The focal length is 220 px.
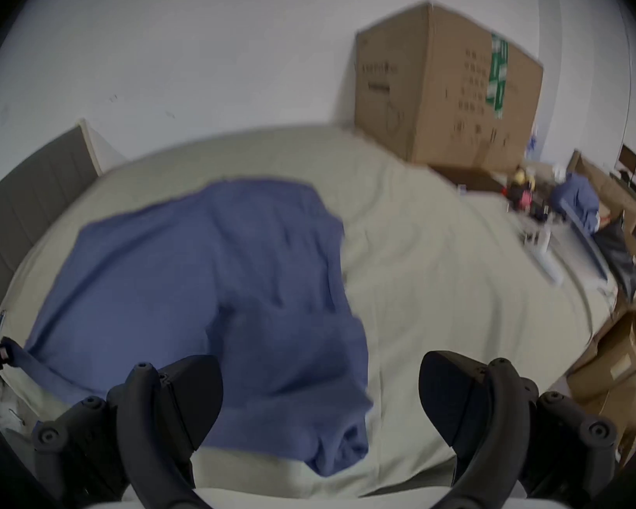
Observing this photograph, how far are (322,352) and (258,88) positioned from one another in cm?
111.0

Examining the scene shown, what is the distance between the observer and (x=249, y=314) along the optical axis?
237 mm

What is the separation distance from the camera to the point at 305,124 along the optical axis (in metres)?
0.947

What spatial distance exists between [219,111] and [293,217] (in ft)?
3.002

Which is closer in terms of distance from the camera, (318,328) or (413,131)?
(318,328)

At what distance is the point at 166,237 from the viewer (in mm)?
342

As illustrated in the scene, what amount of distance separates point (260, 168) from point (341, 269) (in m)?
0.389

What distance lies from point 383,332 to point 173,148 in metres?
1.133

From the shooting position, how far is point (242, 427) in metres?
0.153

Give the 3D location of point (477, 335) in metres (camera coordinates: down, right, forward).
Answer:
(0.099, 0.192, 0.211)

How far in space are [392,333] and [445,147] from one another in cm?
59.6

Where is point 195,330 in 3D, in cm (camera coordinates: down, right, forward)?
(8.9, -14.4, 22.6)

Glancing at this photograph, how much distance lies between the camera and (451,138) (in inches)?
20.43

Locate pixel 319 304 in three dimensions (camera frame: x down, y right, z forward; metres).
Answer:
(0.058, 0.002, 0.253)

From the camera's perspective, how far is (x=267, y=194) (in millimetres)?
397

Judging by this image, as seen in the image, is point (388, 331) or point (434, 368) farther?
point (388, 331)

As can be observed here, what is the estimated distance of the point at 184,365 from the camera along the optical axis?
72 mm

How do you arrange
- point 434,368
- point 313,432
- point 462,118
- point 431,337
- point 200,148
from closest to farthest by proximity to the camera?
point 434,368 < point 313,432 < point 431,337 < point 462,118 < point 200,148

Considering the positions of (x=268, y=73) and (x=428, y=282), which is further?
(x=268, y=73)

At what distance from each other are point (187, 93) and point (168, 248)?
950mm

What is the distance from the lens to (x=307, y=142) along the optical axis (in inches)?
27.34

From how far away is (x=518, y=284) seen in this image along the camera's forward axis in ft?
0.845

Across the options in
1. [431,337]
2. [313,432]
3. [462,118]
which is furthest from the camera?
[462,118]
